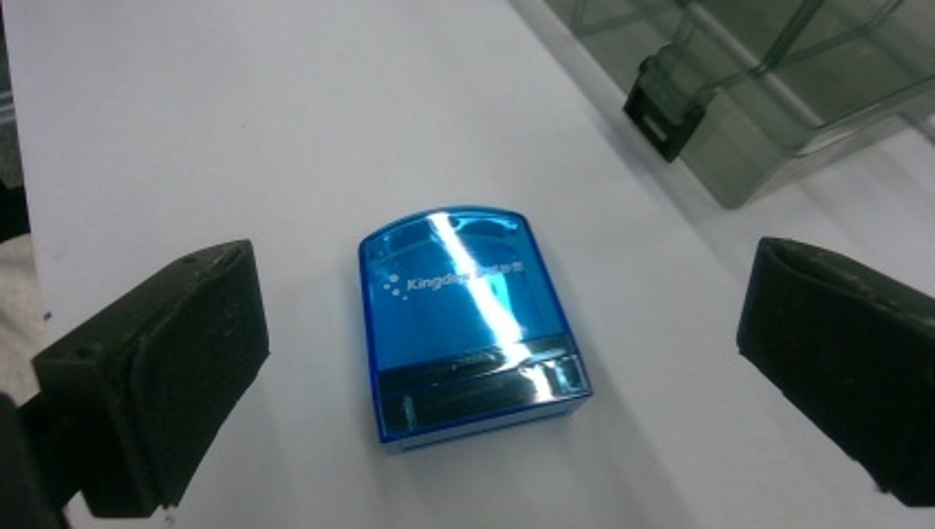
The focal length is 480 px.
Q1. Jaw opening for the blue case at 475,358? Tell me briefly.
A1. 4.8 cm wide.

